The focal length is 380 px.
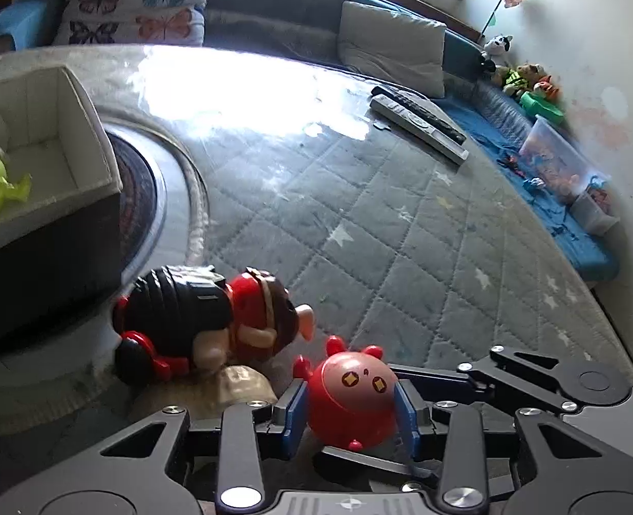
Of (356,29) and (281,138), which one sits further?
(356,29)

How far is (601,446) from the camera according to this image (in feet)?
0.195

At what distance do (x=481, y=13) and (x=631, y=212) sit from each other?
175.9cm

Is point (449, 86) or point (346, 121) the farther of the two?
point (449, 86)

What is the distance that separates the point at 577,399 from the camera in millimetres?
140

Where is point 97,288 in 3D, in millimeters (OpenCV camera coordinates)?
(-128, 15, 194)

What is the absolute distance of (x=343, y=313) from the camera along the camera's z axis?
0.248m

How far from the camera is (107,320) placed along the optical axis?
190 millimetres

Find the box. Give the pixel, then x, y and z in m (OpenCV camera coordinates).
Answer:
(87, 140), at (-0.140, -0.074, 0.194)

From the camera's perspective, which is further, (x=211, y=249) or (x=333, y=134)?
(x=333, y=134)

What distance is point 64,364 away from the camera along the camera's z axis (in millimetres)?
162

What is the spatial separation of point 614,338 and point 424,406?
1.421ft

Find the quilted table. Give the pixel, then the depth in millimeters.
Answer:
(401, 224), 341 millimeters

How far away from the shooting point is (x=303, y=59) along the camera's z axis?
1554 mm

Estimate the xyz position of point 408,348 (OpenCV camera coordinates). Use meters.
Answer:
(0.062, 0.061, 0.246)

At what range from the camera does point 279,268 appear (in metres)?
0.255

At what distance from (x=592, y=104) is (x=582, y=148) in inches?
10.69

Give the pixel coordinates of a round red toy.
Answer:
(352,397)

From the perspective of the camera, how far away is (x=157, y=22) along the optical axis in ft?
3.777

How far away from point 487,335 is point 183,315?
23.8 centimetres
